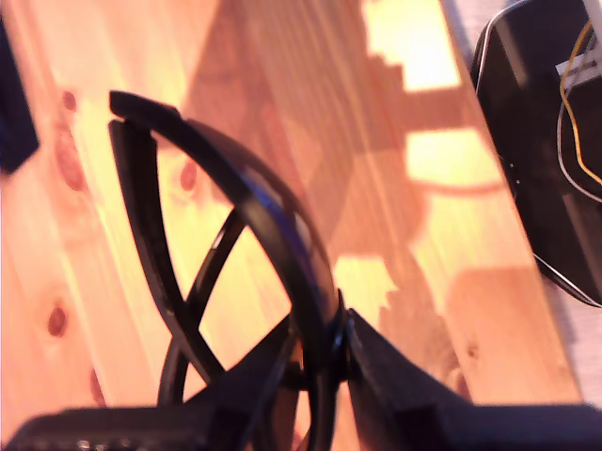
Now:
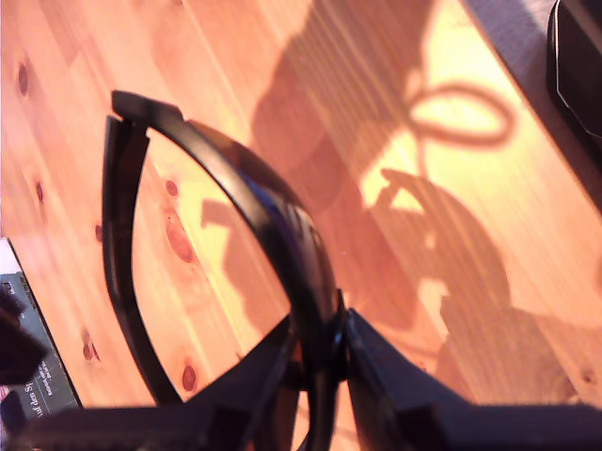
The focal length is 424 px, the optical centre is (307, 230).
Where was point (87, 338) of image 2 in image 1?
out of view
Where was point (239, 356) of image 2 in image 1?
[121, 302]
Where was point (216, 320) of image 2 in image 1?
[100, 260]
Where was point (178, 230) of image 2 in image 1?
[69, 151]
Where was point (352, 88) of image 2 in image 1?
[297, 25]
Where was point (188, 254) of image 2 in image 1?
[77, 180]
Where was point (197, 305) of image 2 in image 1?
[79, 241]
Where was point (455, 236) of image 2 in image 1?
[375, 199]
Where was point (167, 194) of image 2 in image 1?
[63, 107]
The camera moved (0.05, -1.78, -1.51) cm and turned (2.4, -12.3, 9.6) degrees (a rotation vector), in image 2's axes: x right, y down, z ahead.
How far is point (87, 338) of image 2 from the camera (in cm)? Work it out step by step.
In image 1: out of view, so can't triangulate
Estimated depth ≈ 42.1 cm
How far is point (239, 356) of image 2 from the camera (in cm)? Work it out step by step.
In image 1: (121, 302)
Lens distortion: small
Without the rotation = (121, 302) rotated by (-2.4, 12.3, -9.6) degrees = (235, 336)
Shift in y = 336 − 356 = -20 px
Pixels from centre = 336 − 230 = 106 px
Depth = (focal length × move down − pixels from centre × move ahead) ÷ shift = (424 × (-1.78) − 106 × (-1.51)) ÷ (-20) = (-754.72 − (-160.06)) ÷ (-20) = -594.66 ÷ (-20) = 29.7 cm
